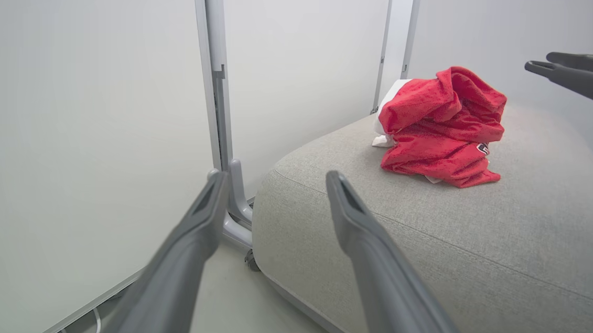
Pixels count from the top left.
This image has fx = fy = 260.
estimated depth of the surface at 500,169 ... 40.2 cm
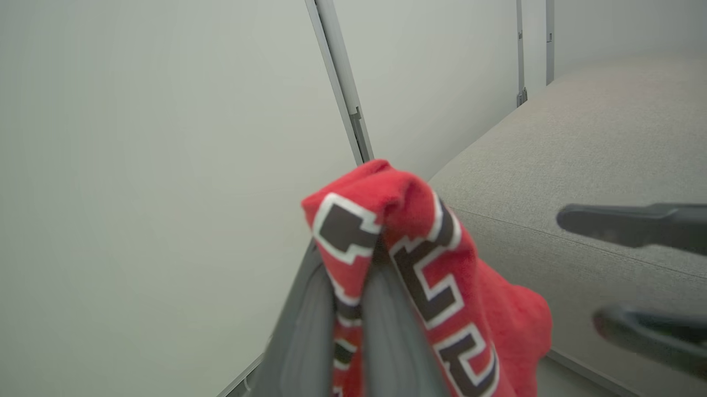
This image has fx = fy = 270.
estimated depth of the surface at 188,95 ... 47.2 cm
